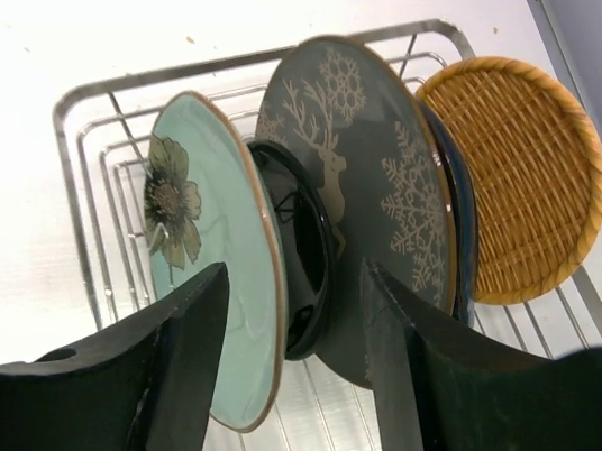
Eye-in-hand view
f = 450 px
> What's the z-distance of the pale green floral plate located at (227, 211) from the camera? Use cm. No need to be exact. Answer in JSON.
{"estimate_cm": 23}
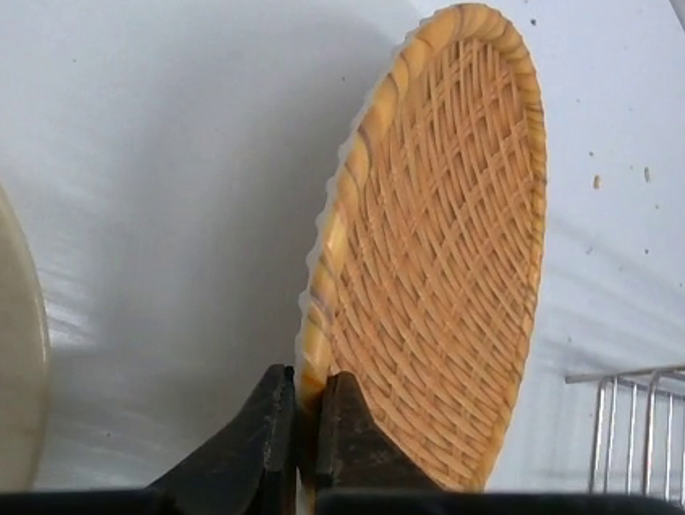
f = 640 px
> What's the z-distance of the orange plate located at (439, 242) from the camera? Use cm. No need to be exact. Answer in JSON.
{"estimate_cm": 21}
